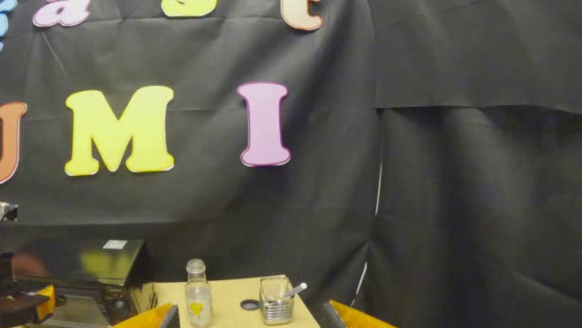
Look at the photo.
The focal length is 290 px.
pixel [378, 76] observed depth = 100.9 cm.
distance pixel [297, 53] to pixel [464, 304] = 102.4 cm.
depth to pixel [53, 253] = 43.6 cm.
